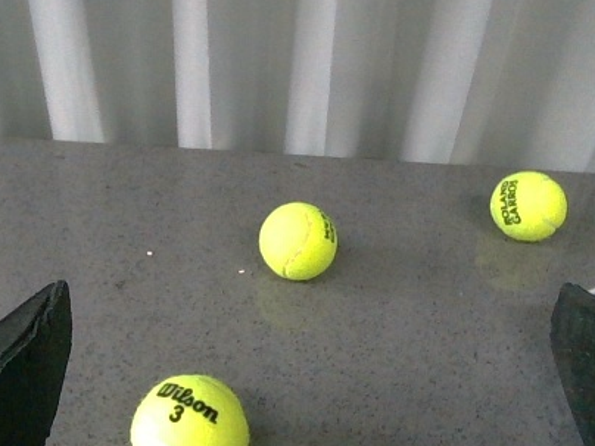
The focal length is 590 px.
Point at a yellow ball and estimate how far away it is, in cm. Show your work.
Pixel: (189, 433)
Edge pixels: (131, 437), (248, 437)
Span in pixels = 248 − 131 = 117 px
Physical span ≈ 6.7 cm
Distance = focal length × physical span / span in pixels = 590 × 6.7 / 117 = 33.8 cm
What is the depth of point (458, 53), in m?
0.64
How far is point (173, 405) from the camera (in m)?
0.33
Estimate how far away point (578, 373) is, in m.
0.09
